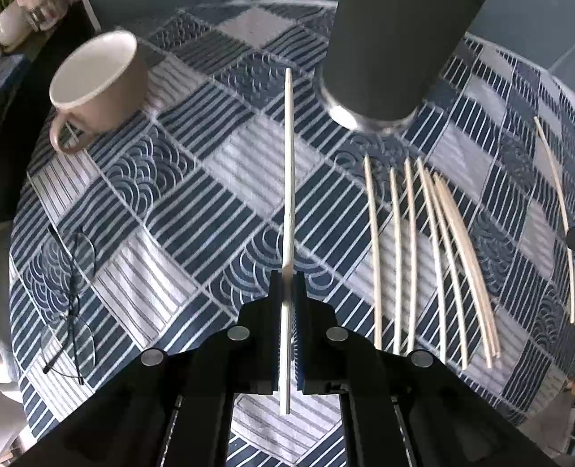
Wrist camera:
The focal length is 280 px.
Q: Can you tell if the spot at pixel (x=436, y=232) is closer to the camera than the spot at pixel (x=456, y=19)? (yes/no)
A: No
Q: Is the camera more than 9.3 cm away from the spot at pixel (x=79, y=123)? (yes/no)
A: Yes
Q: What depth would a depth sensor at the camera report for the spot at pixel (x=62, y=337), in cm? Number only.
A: 17.4
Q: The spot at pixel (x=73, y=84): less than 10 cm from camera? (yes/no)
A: No
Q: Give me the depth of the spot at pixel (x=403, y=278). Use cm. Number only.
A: 21.3
